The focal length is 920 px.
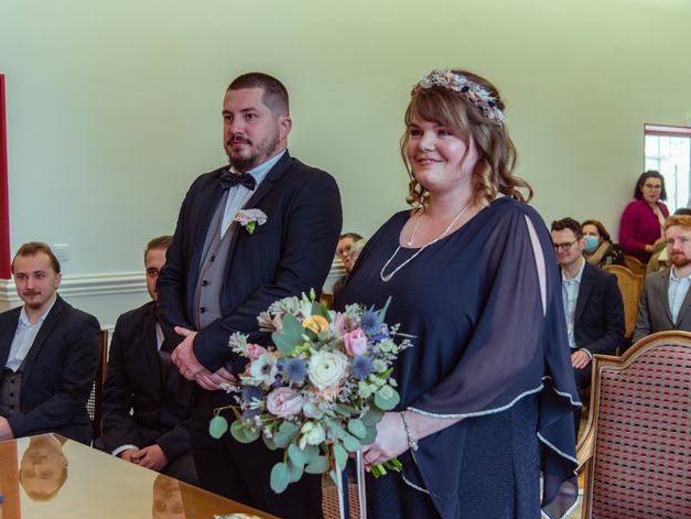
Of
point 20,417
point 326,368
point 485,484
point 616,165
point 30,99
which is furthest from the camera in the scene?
point 616,165

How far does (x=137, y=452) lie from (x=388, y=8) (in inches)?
197

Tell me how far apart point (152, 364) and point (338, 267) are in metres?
3.38

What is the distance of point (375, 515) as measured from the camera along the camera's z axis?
2052 mm

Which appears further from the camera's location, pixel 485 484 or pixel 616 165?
pixel 616 165

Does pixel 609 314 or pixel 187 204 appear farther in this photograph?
pixel 609 314

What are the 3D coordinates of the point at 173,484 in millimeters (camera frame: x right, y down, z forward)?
(-398, 520, 2121)

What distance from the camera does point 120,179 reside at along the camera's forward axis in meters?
5.74

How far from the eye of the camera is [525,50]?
8.74 metres

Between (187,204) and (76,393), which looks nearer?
(187,204)

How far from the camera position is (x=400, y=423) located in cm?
189

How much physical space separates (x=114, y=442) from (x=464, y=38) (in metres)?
5.64

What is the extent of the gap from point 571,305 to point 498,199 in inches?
145

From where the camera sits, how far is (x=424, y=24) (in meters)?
7.75

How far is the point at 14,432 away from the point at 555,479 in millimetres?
2409

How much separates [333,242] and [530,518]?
1069mm

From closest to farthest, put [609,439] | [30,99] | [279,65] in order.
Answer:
[609,439] → [30,99] → [279,65]

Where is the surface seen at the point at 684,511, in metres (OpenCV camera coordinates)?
(0.91, 0.68, 2.46)

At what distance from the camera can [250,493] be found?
266 centimetres

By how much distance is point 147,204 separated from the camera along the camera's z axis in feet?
19.3

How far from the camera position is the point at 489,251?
1980 mm

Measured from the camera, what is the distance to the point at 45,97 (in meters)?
5.40

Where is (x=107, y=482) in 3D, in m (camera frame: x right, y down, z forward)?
(-0.56, 0.53, 2.17)
